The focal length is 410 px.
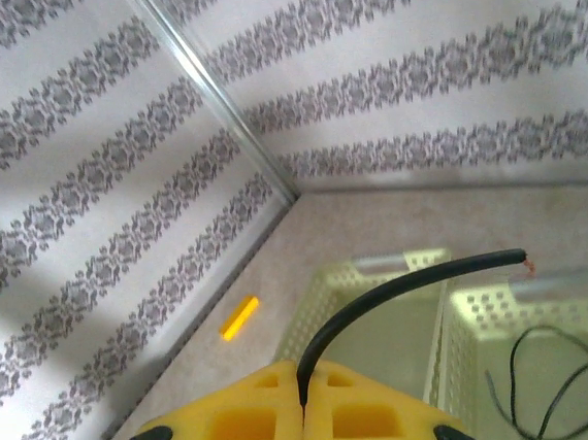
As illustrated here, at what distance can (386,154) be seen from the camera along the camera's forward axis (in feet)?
2.44

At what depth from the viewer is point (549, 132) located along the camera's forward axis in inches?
20.99

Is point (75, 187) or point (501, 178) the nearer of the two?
point (501, 178)

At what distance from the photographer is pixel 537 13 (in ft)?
1.46

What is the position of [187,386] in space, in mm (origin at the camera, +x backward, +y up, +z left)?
(-703, -293, 187)

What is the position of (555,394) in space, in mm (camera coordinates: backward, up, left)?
(-378, -167, -250)

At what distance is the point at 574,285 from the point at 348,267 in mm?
275

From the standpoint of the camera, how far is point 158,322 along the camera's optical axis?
2.749ft

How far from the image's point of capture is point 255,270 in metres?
0.86

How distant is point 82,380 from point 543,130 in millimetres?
866

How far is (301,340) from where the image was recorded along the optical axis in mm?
550

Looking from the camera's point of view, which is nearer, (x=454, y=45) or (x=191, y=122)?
(x=454, y=45)

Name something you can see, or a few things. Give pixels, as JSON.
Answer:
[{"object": "single black wire", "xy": [400, 289]}]

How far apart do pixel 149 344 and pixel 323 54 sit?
65.0 cm

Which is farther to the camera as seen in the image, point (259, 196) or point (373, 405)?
point (259, 196)

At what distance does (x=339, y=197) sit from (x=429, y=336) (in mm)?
430

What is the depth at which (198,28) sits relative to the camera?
782 millimetres

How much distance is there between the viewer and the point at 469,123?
23.40 inches
